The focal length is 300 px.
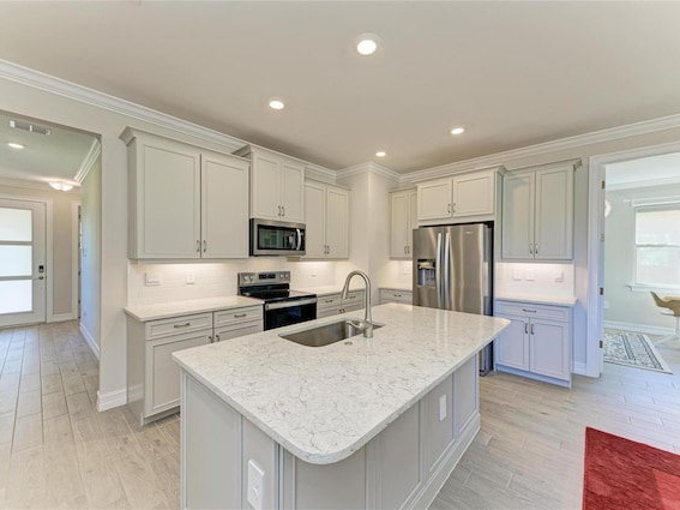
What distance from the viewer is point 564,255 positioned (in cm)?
335

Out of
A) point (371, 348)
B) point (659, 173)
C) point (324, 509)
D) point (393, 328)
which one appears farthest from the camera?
point (659, 173)

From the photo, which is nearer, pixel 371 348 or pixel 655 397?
pixel 371 348

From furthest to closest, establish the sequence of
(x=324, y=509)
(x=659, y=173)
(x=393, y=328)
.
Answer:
(x=659, y=173) > (x=393, y=328) > (x=324, y=509)

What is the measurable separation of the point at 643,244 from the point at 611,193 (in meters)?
1.02

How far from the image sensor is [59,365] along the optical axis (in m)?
3.58

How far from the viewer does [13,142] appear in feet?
11.7

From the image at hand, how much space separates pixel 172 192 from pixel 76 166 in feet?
10.2

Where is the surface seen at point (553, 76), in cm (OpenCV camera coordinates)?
(157, -131, 225)

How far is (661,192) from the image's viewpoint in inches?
204

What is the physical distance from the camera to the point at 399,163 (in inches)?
174

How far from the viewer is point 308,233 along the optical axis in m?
4.05

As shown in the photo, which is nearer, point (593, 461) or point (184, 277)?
point (593, 461)

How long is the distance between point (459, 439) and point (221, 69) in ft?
10.1

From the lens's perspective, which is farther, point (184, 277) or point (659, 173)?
point (659, 173)

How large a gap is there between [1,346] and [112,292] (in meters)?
3.30

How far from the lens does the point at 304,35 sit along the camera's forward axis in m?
1.85

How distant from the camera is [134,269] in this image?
2.79m

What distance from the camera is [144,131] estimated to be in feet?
8.53

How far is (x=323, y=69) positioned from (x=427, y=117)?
1.22 m

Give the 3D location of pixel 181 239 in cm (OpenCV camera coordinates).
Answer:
(-146, -14, 279)

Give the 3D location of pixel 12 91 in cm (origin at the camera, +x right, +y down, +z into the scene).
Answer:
(-240, -119, 220)

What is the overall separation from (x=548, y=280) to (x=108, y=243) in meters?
4.63
